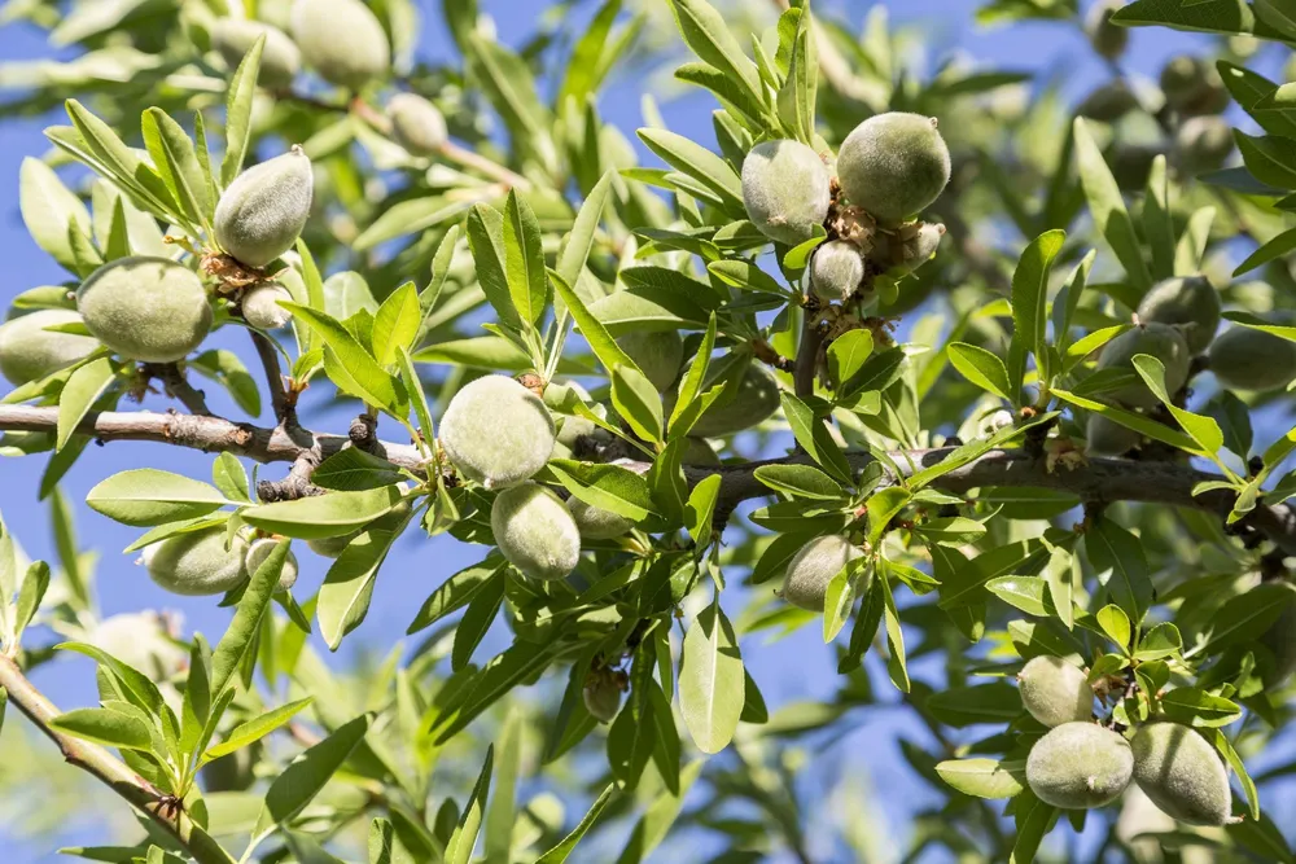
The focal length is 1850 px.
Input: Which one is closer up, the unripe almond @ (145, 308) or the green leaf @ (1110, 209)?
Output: unripe almond
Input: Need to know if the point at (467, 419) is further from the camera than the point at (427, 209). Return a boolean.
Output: false
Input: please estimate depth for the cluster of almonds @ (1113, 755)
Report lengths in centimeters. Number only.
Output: 42.3
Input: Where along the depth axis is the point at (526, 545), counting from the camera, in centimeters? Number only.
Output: 39.4
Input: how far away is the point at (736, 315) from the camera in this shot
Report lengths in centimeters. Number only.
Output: 45.3
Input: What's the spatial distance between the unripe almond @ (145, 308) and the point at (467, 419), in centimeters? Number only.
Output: 9.0
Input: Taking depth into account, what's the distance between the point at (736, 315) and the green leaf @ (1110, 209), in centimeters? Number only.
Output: 13.5
